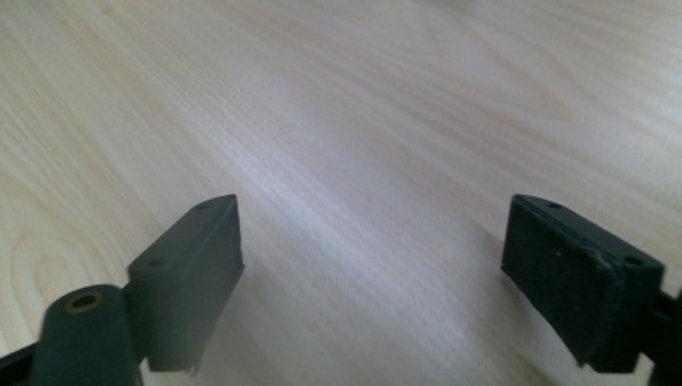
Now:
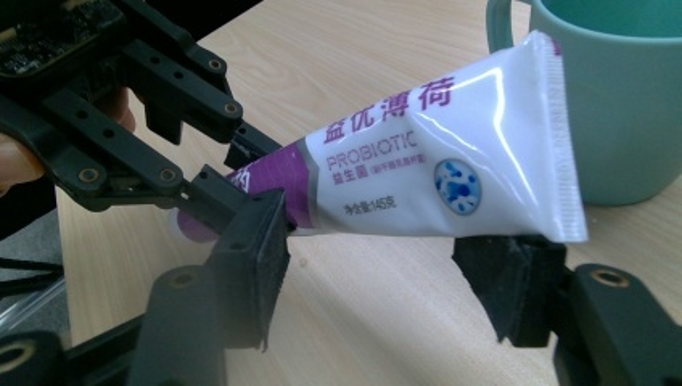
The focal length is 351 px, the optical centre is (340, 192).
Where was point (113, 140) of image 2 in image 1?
moved
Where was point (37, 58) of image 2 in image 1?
out of view
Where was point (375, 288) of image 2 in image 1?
[189, 26]
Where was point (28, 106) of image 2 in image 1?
out of view
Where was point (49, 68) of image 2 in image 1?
out of view
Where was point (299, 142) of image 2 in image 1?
moved
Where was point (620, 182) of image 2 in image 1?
out of view
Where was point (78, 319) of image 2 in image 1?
out of view
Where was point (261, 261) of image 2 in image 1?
on the gripper
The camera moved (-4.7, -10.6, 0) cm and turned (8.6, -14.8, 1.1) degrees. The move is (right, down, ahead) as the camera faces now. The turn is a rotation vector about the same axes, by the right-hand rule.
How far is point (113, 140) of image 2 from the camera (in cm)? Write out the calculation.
Same point in image 1: it moved, so can't triangulate
Depth ~ 11.1 cm
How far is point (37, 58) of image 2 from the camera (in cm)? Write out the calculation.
Same point in image 1: out of view, so can't triangulate
Depth ~ 11.2 cm
